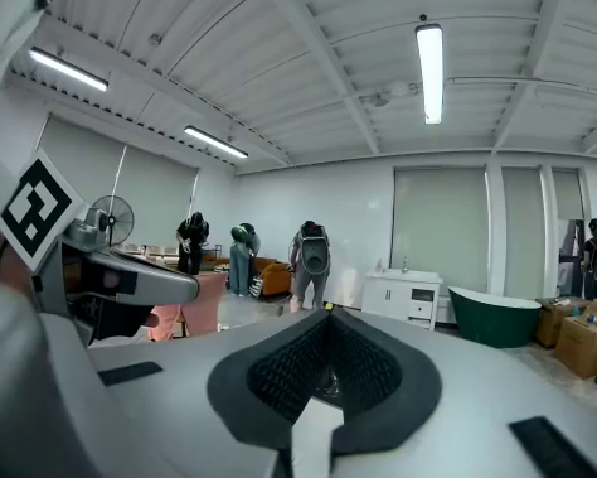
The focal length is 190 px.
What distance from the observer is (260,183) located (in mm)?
4635

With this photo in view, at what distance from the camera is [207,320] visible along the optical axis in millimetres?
1424

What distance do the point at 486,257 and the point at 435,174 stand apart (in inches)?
61.21

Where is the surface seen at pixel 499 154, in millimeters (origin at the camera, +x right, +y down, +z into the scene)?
(3056, -1242, 1771)

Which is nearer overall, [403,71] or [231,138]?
[403,71]

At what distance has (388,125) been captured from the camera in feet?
7.28

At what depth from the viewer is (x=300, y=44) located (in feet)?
4.03

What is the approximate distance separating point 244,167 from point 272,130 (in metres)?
2.18

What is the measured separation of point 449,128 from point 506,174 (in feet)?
4.07

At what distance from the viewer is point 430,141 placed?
224.7cm

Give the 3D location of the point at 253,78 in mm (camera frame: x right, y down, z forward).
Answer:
(-584, -1795, 1758)

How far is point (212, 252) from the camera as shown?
4.70 meters

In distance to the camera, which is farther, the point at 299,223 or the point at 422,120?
the point at 299,223

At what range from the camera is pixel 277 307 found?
310.4 centimetres

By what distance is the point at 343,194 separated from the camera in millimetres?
3339

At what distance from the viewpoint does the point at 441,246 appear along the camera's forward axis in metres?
2.41

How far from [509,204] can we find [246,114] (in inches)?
166.71

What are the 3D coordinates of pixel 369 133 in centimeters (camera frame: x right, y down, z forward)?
(95.0, -145.5, 224.8)

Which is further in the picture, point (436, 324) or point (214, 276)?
point (436, 324)

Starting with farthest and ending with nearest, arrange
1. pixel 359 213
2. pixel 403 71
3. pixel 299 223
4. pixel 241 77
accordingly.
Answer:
pixel 299 223 > pixel 359 213 > pixel 241 77 > pixel 403 71

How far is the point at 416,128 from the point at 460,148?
2.490 feet

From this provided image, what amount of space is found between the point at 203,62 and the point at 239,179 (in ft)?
12.12

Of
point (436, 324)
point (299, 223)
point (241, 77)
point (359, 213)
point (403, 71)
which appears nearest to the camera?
point (403, 71)
